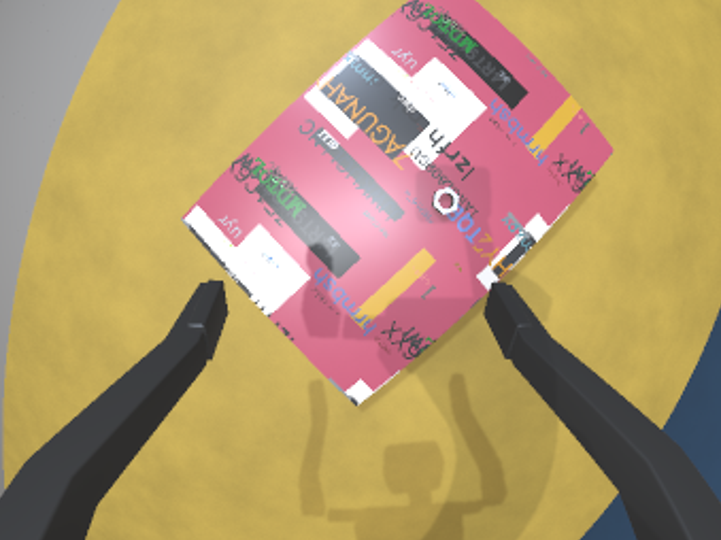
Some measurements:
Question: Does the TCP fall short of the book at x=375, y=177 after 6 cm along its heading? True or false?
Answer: true

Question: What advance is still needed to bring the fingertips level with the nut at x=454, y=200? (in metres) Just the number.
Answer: 0.092

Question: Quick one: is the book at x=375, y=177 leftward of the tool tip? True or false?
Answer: false

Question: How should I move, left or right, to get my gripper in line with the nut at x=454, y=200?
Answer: right

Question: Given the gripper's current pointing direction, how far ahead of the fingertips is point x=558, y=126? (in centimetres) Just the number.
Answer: 11.1

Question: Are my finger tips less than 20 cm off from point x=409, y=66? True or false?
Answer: true

